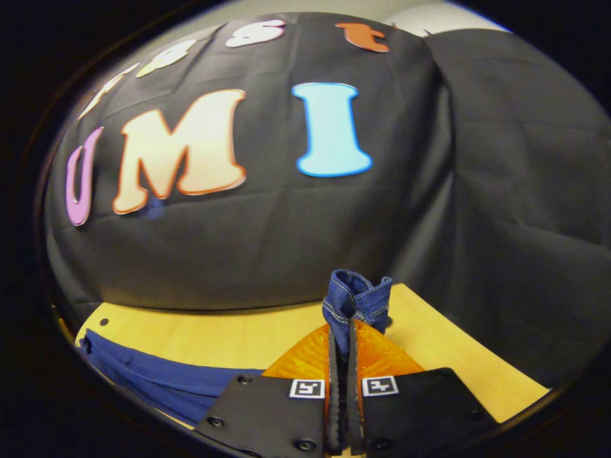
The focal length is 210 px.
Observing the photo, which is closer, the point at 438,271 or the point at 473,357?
the point at 473,357

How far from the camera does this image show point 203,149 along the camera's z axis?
0.404m

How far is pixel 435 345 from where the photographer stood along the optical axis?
22.6 centimetres

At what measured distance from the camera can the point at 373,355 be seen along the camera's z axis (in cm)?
7.9

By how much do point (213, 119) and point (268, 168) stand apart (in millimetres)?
211

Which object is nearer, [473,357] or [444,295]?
[473,357]

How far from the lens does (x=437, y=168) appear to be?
0.496 meters

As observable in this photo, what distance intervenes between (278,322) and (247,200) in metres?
0.308

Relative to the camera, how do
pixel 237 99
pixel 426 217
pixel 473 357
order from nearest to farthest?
pixel 473 357 < pixel 237 99 < pixel 426 217

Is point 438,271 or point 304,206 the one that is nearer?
point 304,206

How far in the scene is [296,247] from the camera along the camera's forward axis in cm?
47.7

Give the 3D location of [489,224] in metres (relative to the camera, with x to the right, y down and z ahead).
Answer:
(0.548, -0.022, 0.427)

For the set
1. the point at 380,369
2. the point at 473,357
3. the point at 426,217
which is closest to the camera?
the point at 380,369

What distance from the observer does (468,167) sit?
1.496 ft

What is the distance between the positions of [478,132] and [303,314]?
0.760 m

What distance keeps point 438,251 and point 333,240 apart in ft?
1.281

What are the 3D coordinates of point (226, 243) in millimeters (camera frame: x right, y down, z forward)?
(-191, 39, 463)

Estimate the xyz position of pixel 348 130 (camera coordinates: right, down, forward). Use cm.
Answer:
(9.4, -27.5, 43.3)

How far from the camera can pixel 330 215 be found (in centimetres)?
47.6

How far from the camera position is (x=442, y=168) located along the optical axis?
19.59 inches

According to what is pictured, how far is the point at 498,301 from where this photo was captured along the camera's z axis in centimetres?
37.7

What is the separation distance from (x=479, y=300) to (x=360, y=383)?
704 millimetres

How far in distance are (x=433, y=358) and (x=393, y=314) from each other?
14.3cm
